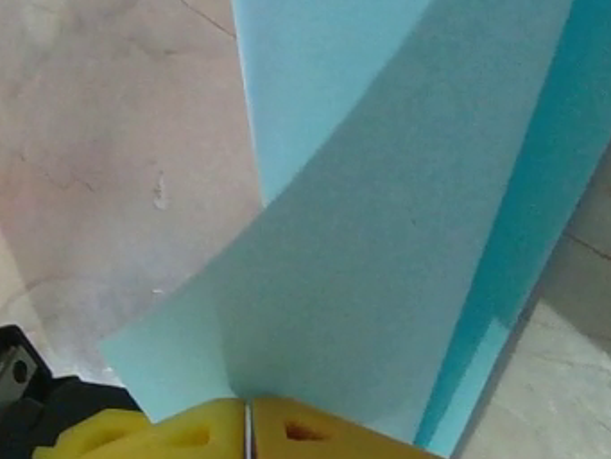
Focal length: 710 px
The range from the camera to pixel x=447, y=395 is 11.5 centimeters.
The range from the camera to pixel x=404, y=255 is 10.3 centimeters.
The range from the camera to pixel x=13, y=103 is 22.2 centimeters.
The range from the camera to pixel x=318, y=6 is 10.6 centimeters.
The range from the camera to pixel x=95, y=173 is 19.2 centimeters.
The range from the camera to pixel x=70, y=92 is 18.7 centimeters.
